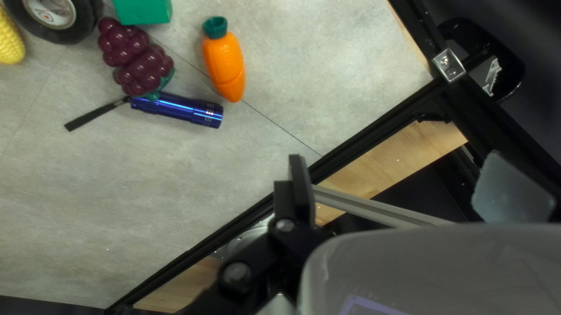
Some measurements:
Hey, how wide's the carrot at (223, 56), in centimetres? Reply in plain English.
=> About 3.2 centimetres, judging by the image.
Longest visible extent of the carrot at (223, 56), in centimetres? Reply in plain English.
=> Roughly 7.8 centimetres.
Estimate the distance from the camera to the carrot at (223, 56). (in centimetres) Reply in plain English.
=> Roughly 26.7 centimetres from the viewpoint.
